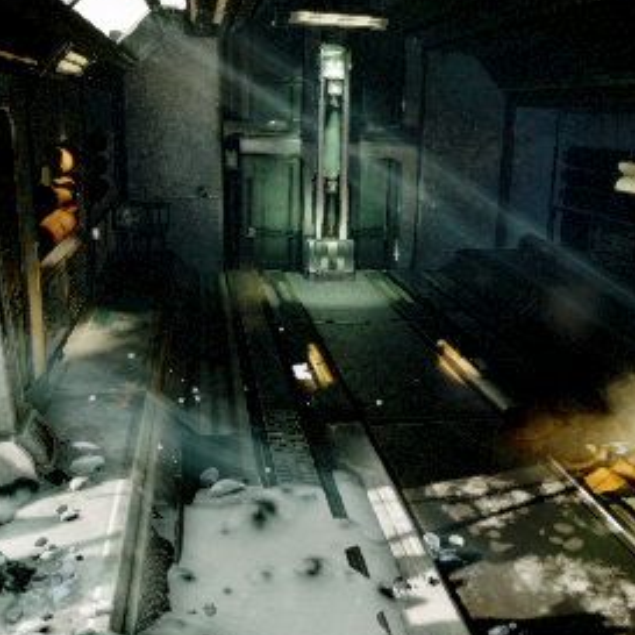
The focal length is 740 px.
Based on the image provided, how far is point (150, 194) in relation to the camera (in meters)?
13.2

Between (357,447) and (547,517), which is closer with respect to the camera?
(547,517)

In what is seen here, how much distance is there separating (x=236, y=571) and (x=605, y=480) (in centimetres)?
302

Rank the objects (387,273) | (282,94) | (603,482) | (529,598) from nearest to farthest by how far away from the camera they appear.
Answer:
(529,598), (603,482), (282,94), (387,273)

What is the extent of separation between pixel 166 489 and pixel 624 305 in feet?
23.6

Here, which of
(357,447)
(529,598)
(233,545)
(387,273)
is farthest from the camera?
(387,273)

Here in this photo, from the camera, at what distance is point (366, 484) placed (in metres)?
5.93

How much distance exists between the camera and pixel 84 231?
9.56 meters

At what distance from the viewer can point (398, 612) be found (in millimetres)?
4455

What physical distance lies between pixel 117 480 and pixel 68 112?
15.9 feet

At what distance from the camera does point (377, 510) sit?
18.2 ft

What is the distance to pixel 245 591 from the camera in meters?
4.55

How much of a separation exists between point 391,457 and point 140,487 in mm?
2269

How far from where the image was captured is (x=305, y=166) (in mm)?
13454

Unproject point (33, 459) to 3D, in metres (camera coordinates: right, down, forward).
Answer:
(-1.78, 0.90, 4.97)

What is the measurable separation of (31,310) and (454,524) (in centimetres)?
366

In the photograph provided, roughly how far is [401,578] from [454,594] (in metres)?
0.35

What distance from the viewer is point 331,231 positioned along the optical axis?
44.0 ft

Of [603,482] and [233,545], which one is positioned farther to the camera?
[603,482]

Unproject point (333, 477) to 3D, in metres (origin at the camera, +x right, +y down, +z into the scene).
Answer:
(0.16, 1.29, 6.06)

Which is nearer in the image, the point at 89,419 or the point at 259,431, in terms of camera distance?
the point at 89,419

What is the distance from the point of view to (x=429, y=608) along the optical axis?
4.45 meters

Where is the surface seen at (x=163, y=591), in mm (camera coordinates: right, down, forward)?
(-857, 1570, 4411)
